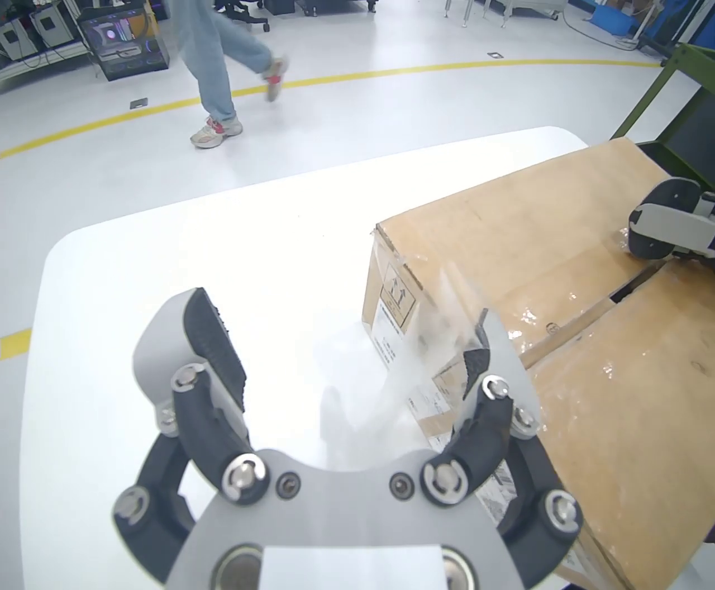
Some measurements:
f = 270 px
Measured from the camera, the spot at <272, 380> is one foot away.
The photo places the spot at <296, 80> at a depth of seven feet.
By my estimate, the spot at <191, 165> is five feet from the camera.
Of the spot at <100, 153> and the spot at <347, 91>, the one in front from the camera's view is the spot at <100, 153>.
